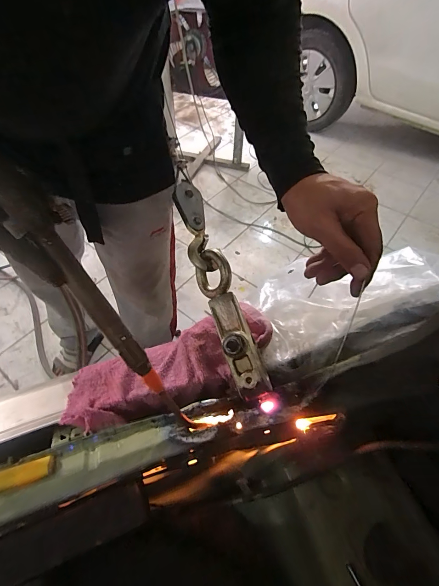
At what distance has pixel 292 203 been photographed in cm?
33.3

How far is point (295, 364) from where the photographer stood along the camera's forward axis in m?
0.441

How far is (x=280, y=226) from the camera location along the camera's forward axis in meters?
1.673

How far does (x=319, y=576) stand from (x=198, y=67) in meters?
1.954

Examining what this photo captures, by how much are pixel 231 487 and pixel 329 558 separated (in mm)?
174

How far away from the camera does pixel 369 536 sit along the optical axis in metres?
0.466

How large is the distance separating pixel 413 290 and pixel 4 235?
489mm

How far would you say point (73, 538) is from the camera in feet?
1.203

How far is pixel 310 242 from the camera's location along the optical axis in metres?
1.565

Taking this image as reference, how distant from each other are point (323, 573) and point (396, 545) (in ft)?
0.377

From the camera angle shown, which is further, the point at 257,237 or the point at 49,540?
the point at 257,237

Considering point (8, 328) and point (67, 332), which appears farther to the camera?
point (8, 328)

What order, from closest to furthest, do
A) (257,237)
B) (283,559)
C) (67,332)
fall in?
1. (283,559)
2. (67,332)
3. (257,237)

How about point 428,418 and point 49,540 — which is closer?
point 49,540

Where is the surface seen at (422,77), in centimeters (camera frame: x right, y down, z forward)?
(108.7, -115.4, 168.8)

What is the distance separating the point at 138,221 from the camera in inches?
21.47

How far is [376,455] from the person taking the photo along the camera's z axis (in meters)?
0.531

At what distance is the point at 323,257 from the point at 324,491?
390 millimetres

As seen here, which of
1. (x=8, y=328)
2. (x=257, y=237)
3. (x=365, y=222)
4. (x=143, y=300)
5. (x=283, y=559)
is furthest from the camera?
(x=257, y=237)

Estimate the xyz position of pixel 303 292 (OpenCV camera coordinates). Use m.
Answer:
(0.129, -0.001, 0.484)

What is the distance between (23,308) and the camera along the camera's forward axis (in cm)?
136.3

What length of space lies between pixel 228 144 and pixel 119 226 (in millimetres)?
2097

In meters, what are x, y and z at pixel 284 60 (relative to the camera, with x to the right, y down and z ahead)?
(0.068, -0.243, 0.330)
